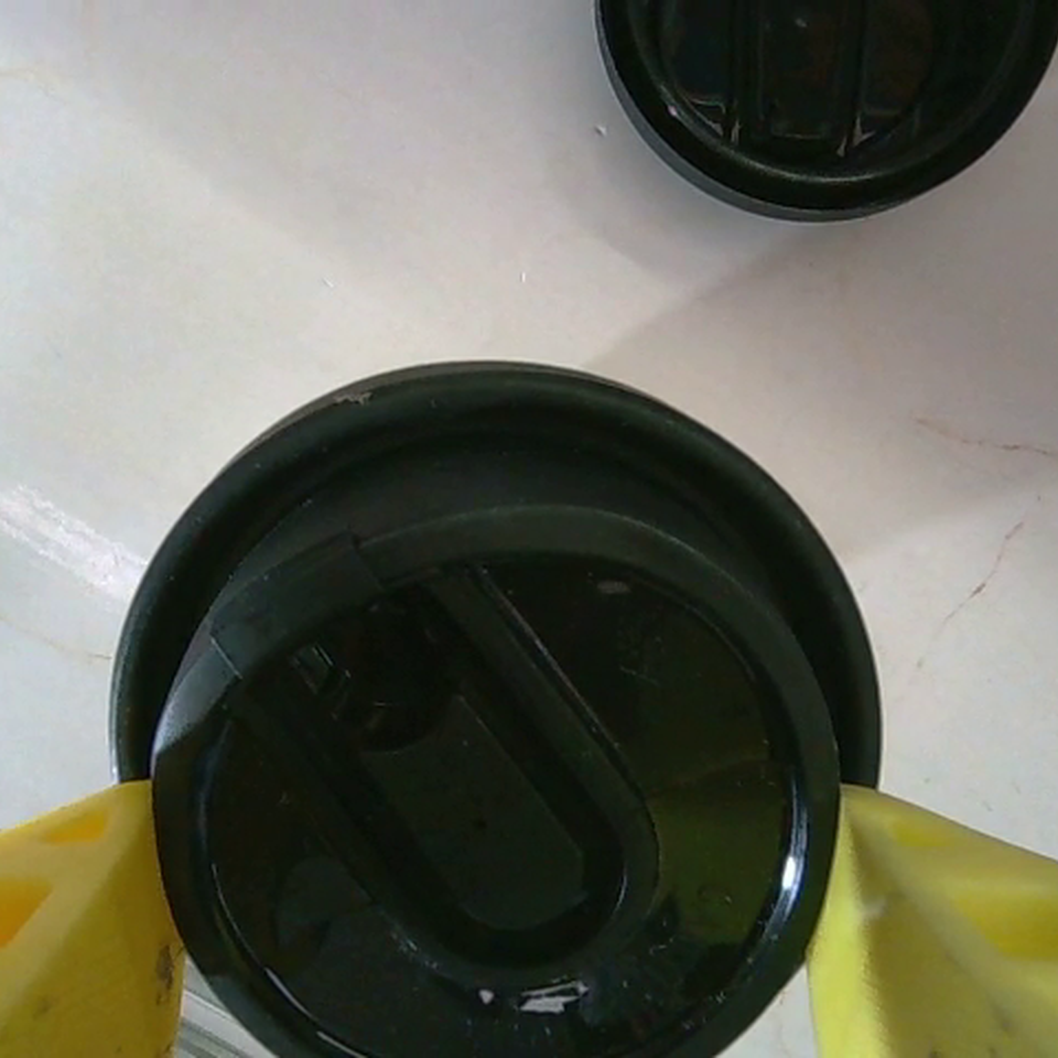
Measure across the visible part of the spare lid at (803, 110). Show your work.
True span ~ 7.5 cm
Opposite edges: (627, 110), (1021, 110)
Span in pixels = 1021 - 627 = 394 px
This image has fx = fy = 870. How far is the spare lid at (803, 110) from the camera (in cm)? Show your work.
Distance = focal length * true span / span in pixels = 870 * 7.5 / 394 = 16.6 cm
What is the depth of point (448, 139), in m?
0.191
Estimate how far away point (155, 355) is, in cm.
20.1
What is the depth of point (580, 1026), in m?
0.085
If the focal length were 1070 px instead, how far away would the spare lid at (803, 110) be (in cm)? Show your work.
Distance = focal length * true span / span in pixels = 1070 * 7.5 / 394 = 20.4 cm
